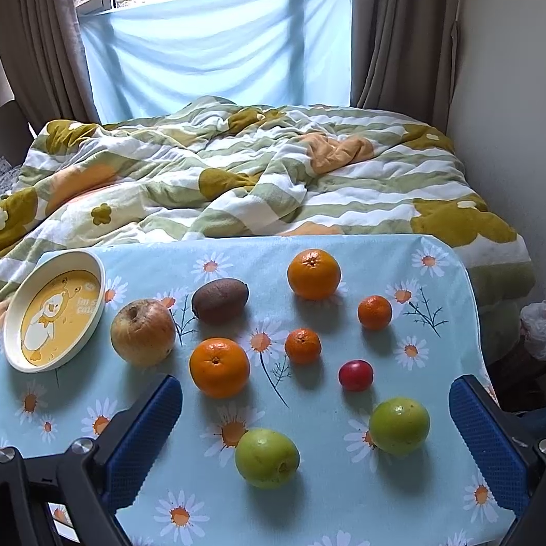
Is the width of the red cherry tomato at pixel 357,372 above 6.6 cm?
(a) No
(b) Yes
=> (a)
Estimate the distance between the camera and the red cherry tomato at pixel 357,372.
(a) 29.2 cm
(b) 18.8 cm
(c) 12.1 cm
(d) 45.4 cm
=> (a)
Estimate depth: the striped quilt at pixel 233,148.
(a) 48.1 cm
(b) 97.2 cm
=> (b)
